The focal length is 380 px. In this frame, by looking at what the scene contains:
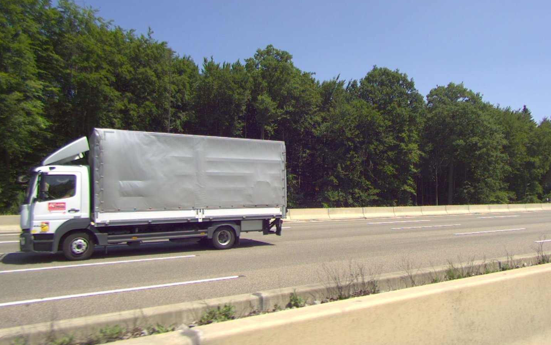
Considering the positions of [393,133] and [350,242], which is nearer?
[350,242]

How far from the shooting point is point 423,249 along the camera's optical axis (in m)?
11.2

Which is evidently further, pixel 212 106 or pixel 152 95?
pixel 212 106

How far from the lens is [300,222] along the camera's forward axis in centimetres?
1412

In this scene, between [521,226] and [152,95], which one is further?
[152,95]

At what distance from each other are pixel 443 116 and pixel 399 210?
1893 inches

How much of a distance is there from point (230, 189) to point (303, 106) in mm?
49297

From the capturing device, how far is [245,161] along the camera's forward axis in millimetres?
12834

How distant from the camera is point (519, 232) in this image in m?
16.1

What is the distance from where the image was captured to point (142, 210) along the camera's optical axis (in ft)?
37.0

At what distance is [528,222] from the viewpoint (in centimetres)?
2109

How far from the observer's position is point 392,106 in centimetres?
6338

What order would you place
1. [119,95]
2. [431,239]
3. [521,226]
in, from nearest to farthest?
1. [431,239]
2. [521,226]
3. [119,95]

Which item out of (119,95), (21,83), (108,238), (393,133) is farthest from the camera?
(393,133)

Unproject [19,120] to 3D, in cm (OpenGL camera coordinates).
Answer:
(-2602, 501, -3924)

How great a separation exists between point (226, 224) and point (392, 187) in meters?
60.6

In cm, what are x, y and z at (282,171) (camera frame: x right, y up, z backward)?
(26, 4, -1356)

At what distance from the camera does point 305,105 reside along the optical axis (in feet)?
194

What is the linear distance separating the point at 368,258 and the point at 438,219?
16804 mm

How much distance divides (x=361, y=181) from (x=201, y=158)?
5107 cm

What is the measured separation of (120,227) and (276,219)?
5.15 metres

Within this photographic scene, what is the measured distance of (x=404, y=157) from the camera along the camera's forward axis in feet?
217

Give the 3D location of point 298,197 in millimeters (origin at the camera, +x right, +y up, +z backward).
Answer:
(828, -891, -13847)
